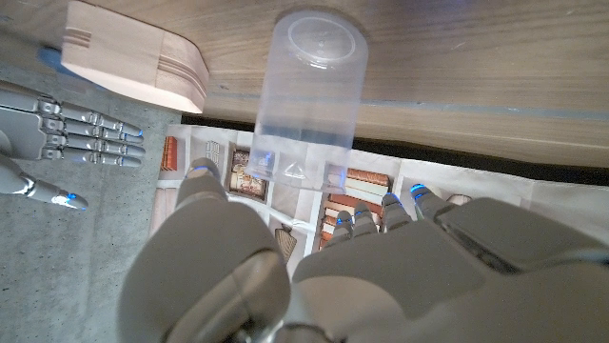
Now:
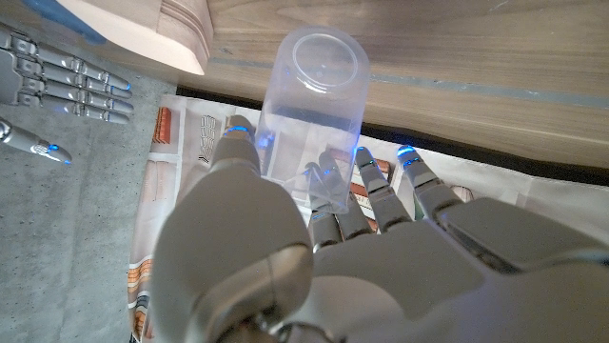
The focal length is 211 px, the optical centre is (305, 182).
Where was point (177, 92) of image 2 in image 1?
[182, 121]
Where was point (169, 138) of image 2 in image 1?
[176, 165]
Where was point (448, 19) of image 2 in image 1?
[416, 56]
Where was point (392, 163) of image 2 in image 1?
[391, 176]
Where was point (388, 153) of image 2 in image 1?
[386, 167]
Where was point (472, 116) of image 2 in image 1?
[462, 129]
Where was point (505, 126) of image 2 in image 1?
[496, 136]
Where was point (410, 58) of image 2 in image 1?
[390, 86]
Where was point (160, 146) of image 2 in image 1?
[168, 173]
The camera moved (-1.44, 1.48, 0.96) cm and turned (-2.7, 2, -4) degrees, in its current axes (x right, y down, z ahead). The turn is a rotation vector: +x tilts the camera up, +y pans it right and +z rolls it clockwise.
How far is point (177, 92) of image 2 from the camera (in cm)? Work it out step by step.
Match in image 1: (182, 121)
Lens distortion: small, but non-square pixels can throw off triangulation
Depth by eye ≈ 78.6 cm
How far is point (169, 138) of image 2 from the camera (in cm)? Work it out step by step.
Match in image 1: (176, 165)
Lens distortion: small
Without the rotation = (176, 165) rotated by (2.7, -2, 4) degrees = (167, 145)
Shift in y = 145 − 138 = 7 px, too small to triangulate
Depth by eye ≈ 69.6 cm
